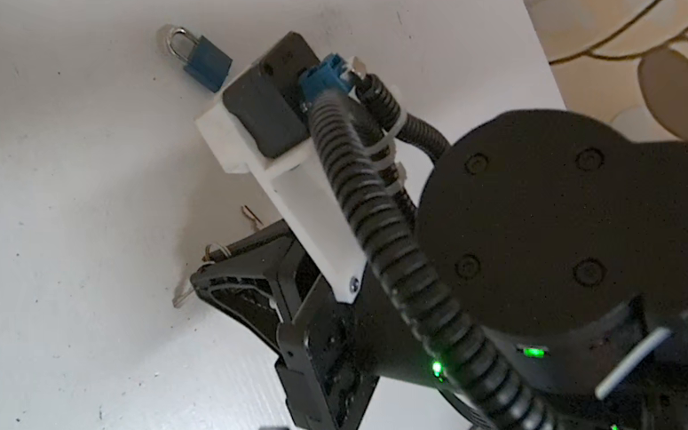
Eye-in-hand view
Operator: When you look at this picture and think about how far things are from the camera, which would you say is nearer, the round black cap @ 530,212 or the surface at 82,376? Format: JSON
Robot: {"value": "round black cap @ 530,212"}
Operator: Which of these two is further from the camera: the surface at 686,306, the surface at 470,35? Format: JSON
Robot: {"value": "surface at 470,35"}
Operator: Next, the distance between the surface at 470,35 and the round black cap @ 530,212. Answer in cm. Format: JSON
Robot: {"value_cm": 43.6}
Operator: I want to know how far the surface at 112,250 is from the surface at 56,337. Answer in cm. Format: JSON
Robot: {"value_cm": 4.8}
